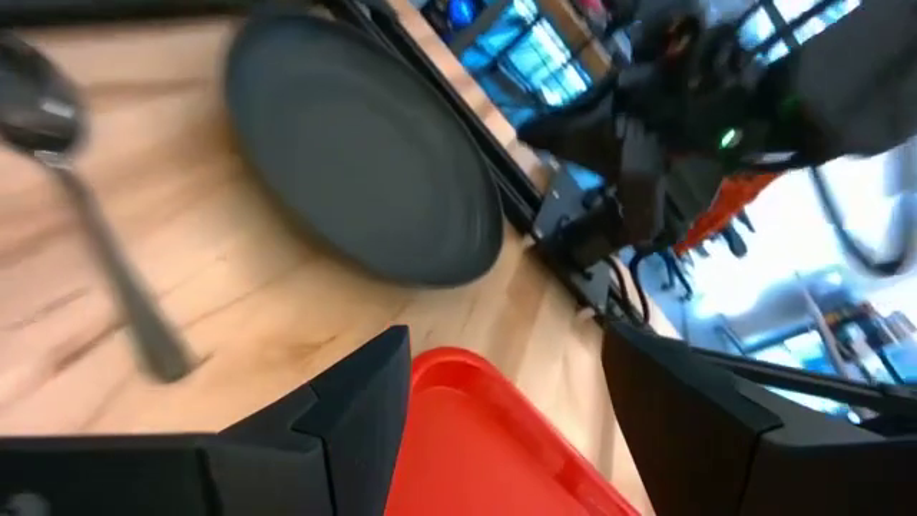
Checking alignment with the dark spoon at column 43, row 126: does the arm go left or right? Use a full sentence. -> To reach the dark spoon at column 43, row 126, the hand has to go left.
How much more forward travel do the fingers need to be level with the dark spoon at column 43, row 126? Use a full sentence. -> In the gripper's forward direction, the gap from the tips to the dark spoon at column 43, row 126 measures 5.0 in.
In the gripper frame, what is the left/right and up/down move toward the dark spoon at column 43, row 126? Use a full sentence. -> The sideways and vertical offset from the gripper's axis to the dark spoon at column 43, row 126 is 8.2 in to the left and 1.6 in up.
